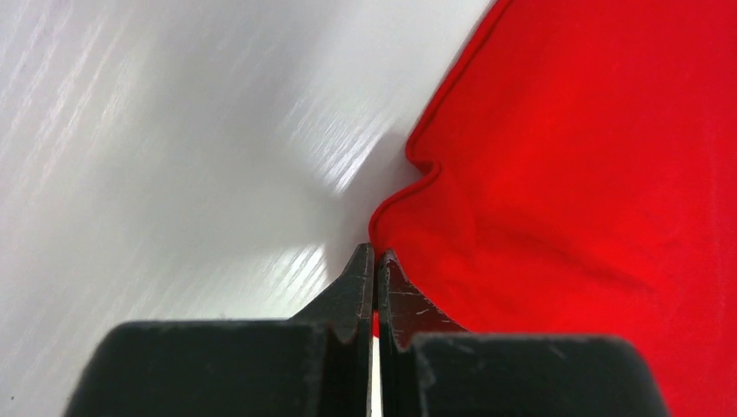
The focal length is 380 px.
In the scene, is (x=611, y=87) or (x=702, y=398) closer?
(x=611, y=87)

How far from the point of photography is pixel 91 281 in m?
0.128

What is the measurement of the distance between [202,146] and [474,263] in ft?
0.376

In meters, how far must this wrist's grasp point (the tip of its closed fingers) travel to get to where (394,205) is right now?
0.022

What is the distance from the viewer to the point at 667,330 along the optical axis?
201 millimetres

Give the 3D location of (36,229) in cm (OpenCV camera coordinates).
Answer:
(-10.6, 0.7, 11.6)

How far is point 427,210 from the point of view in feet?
0.495

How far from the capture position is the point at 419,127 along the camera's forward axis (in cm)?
14.6

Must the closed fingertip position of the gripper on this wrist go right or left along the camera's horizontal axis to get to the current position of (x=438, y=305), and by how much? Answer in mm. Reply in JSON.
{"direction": "right", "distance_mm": 28}

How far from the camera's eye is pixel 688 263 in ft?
0.623

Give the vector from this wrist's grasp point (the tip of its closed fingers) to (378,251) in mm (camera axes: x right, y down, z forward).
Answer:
(1, -2, 3)

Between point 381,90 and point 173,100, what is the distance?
70mm

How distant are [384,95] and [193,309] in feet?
0.362

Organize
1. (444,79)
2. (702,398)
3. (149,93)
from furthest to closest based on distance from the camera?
1. (702,398)
2. (444,79)
3. (149,93)

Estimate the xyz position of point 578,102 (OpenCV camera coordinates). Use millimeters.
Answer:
(84, -44, 153)

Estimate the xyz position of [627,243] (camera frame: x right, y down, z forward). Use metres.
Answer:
(0.121, 0.017, 0.178)

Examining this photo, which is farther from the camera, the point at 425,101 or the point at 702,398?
the point at 702,398

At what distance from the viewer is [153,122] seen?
11.7cm

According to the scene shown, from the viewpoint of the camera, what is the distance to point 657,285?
7.47 inches

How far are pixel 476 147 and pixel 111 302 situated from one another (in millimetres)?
148

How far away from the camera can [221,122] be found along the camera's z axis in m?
0.123

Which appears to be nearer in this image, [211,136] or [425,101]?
[211,136]

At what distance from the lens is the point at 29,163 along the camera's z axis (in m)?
0.109

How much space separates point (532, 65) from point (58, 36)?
0.506ft

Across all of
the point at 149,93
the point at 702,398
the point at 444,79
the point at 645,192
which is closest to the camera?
the point at 149,93

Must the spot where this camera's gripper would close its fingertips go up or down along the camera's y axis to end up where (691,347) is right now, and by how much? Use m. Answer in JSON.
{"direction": "down", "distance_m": 0.058}

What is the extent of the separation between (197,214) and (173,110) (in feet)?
0.118
